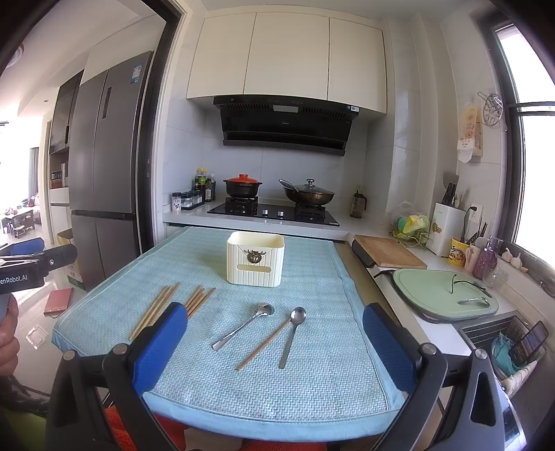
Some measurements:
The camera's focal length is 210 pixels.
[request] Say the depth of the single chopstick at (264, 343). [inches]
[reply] About 15.6 in
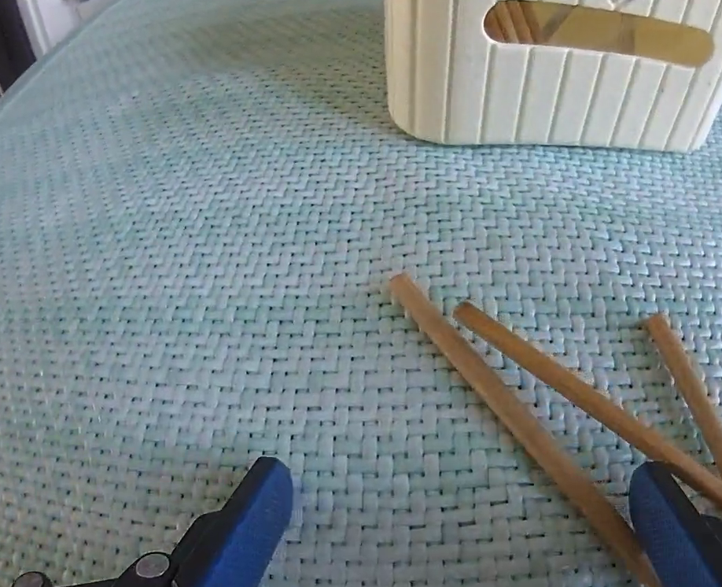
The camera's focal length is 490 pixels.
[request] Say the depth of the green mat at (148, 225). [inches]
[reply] About 7.2 in
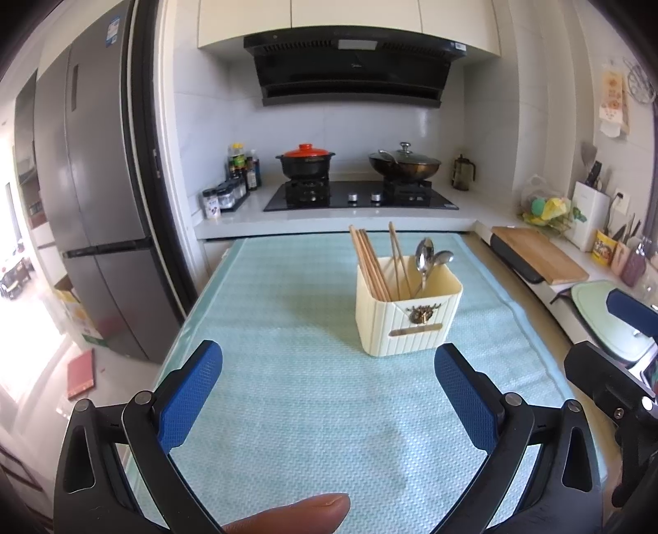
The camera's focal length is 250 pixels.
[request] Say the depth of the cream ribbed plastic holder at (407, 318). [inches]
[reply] About 14.5 in
